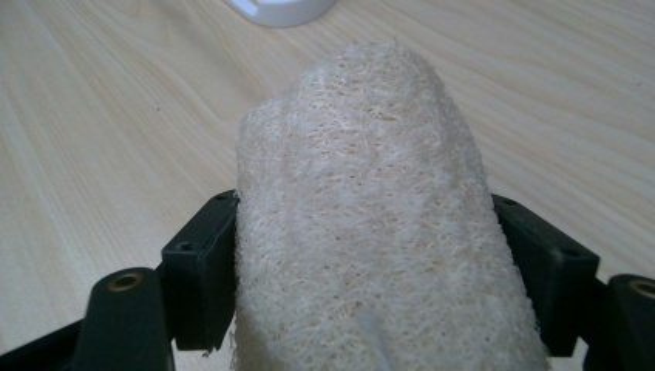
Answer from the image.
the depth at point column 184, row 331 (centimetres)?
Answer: I'd estimate 7.1 cm.
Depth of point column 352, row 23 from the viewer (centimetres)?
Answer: Roughly 20.0 cm from the viewpoint.
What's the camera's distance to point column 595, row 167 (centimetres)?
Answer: Close to 14.7 cm.
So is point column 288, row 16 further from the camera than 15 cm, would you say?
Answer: Yes
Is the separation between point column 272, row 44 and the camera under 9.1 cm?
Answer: No
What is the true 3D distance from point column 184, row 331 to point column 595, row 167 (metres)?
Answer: Best guess: 0.172 m.
